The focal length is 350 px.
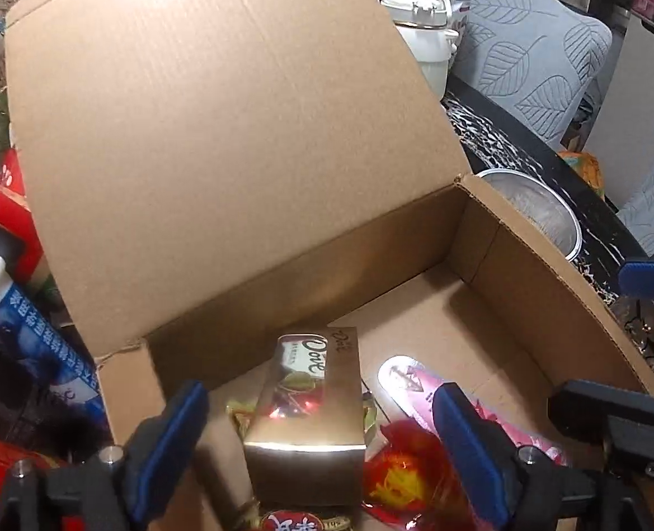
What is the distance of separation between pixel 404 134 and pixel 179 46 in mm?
129

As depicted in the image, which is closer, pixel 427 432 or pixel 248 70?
pixel 248 70

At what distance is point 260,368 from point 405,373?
0.307ft

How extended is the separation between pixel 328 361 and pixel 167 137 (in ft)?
0.429

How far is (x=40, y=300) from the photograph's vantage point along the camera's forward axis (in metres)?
0.133

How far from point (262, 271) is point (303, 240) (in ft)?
0.078

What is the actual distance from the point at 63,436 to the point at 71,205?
156 mm

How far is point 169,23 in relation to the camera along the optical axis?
13.6cm

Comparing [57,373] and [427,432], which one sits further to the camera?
[427,432]

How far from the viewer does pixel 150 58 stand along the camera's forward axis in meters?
0.134

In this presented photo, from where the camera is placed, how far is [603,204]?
1.017ft

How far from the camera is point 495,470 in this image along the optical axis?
65 mm

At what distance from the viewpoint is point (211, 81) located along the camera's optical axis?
0.474ft

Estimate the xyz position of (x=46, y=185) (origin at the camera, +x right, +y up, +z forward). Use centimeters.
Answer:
(-13.2, 4.2, 12.0)

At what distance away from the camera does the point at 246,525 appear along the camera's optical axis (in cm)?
12.2

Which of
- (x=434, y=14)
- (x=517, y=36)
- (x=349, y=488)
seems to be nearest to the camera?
(x=349, y=488)

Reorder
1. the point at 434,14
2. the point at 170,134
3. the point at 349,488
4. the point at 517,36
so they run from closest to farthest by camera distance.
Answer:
the point at 349,488 → the point at 170,134 → the point at 434,14 → the point at 517,36

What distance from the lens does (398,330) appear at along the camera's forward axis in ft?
0.744

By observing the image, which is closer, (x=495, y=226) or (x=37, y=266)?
(x=37, y=266)

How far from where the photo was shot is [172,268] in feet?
0.462

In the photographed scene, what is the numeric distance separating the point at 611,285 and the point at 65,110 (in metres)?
0.429

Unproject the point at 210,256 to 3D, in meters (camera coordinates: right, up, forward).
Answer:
(-0.051, 0.005, 0.146)

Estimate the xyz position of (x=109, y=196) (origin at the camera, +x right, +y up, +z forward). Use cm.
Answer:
(-9.8, 3.3, 13.1)
